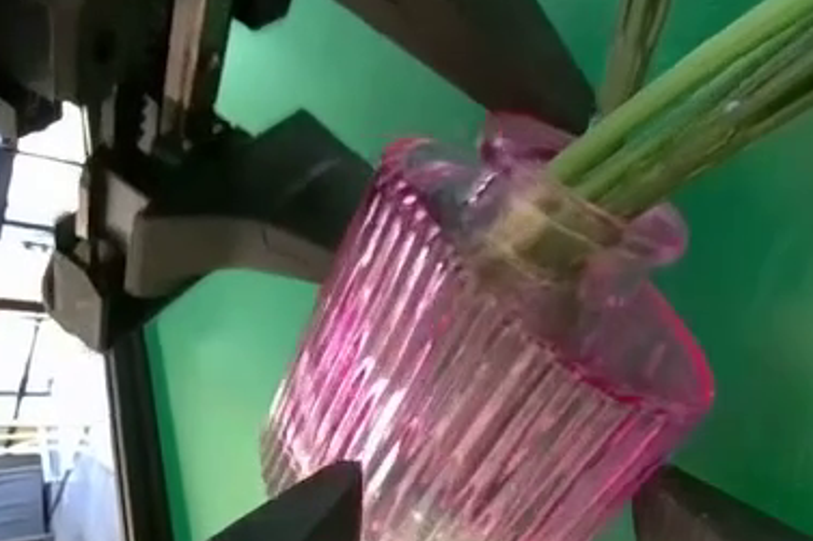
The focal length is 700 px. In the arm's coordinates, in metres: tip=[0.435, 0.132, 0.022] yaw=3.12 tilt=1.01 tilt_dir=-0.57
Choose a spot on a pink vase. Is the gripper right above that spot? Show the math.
Pink vase: pixel (507, 417)
Spot straight below the gripper: (505, 482)
Gap right in the image ≈ 0.016 m
Gap up in the image ≈ 0.009 m
Image right, in the arm's axes = (cos(yaw), sin(yaw)) = (cos(3.12), sin(3.12)) = (-1.000, 0.022)
Image up, in the arm's axes = (-sin(yaw), cos(yaw)) = (-0.022, -1.000)
Move = gap right * image right + gap up * image up = 0.016 * (-1.000, 0.022) + 0.009 * (-0.022, -1.000) = (-0.016, -0.009) m
Goal = tip + move = (0.435, 0.132) + (-0.016, -0.009) = (0.419, 0.123) m
Length of the move = sqrt((-0.016)^2 + (-0.009)^2) = 0.018 m
Lined up (within 0.02 m)? 0.018 < 0.02, so yes
